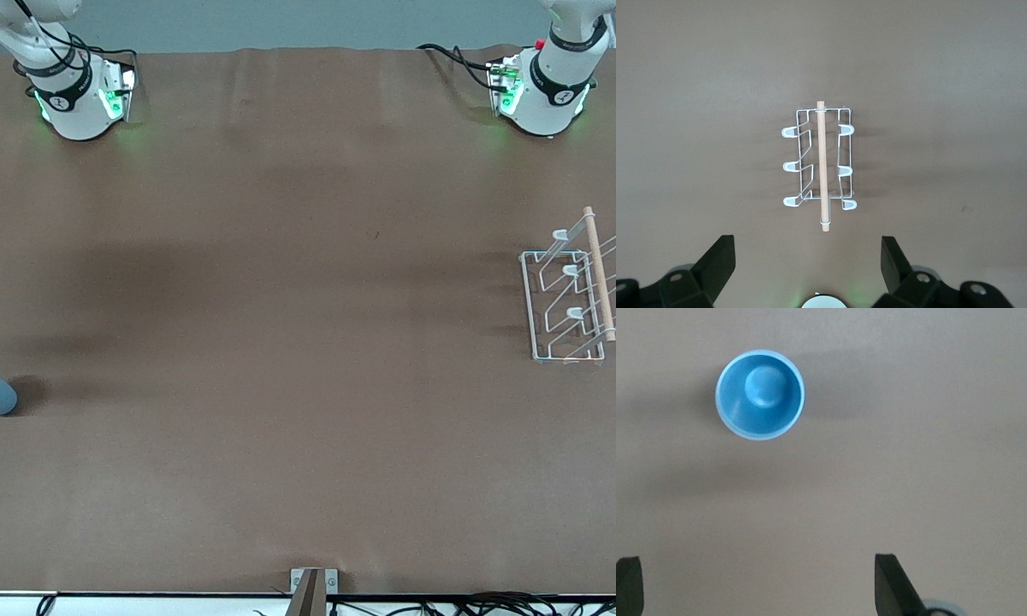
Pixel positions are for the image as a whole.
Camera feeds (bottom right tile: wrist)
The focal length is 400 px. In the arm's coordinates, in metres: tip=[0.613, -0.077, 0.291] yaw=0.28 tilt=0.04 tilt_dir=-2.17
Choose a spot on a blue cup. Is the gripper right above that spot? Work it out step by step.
Blue cup: at (759, 395)
Spot straight below the gripper: (780, 433)
Error right in the picture ~ -0.025 m
Error up in the picture ~ 0.045 m
Picture right, in the arm's axes = (cos(yaw), sin(yaw)) = (cos(0.28), sin(0.28)) = (0.961, 0.276)
Picture up, in the arm's axes = (-sin(yaw), cos(yaw)) = (-0.276, 0.961)
Move = error right * picture right + error up * picture up = -0.025 * (0.961, 0.276) + 0.045 * (-0.276, 0.961) = (-0.036, 0.036) m
Goal = tip + move = (0.613, -0.077) + (-0.036, 0.036) = (0.577, -0.041) m
Length of the move = sqrt((-0.036)**2 + 0.036**2) = 0.051 m
Lined up (within 0.02 m)? 0.051 >= 0.02, so no
